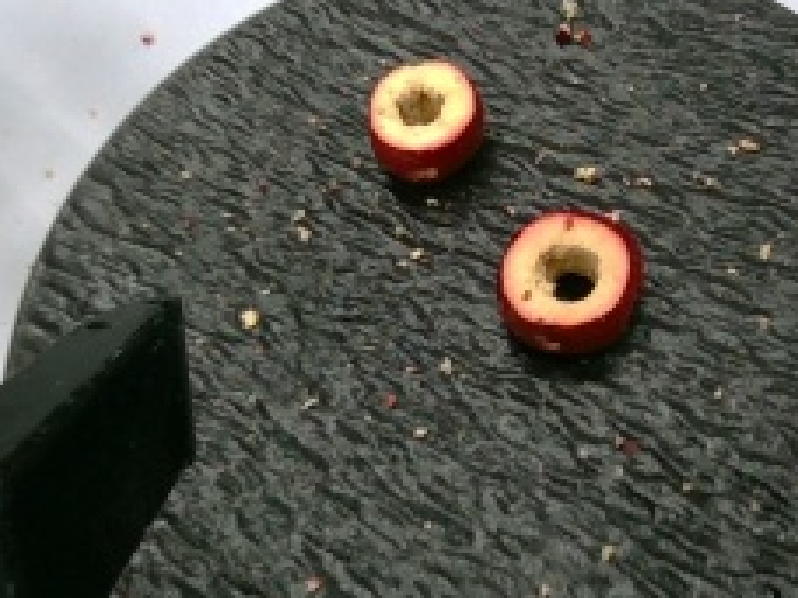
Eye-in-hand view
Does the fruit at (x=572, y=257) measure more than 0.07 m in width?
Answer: no
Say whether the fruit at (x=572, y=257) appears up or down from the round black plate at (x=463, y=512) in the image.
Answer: up
